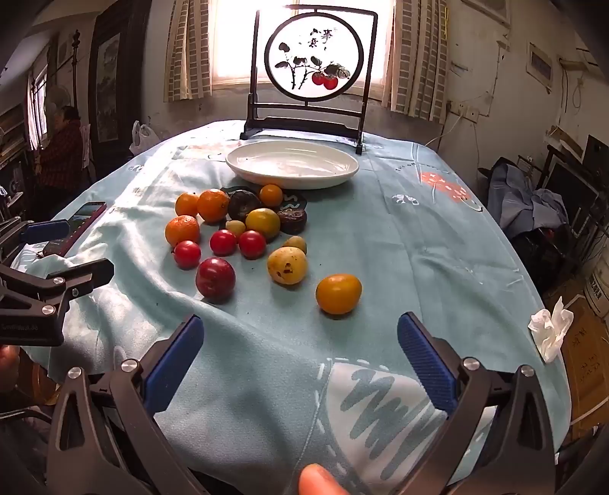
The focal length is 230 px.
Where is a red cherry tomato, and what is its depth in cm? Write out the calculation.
Location: (223, 243)
Edges: (209, 244), (237, 240)
Span in the image = √((237 − 209)² + (244 − 240)²) = 28 px
Physical span ≈ 3.2 cm
Distance = focal length × physical span ÷ span in the image = 230 × 3.2 ÷ 28 = 26.3 cm
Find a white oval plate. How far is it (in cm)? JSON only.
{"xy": [288, 164], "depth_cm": 47.2}
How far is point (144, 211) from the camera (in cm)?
32.1
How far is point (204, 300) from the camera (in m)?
0.211
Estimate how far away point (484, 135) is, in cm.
95.4
